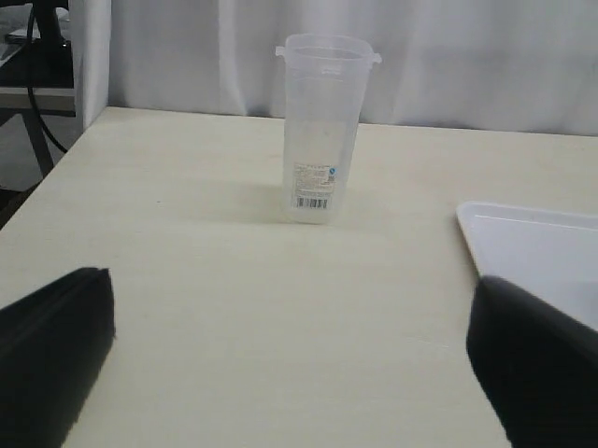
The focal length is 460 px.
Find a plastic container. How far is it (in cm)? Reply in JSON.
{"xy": [329, 67], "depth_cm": 37.2}
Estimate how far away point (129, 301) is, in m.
0.359
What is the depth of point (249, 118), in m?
0.671
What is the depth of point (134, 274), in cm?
38.4
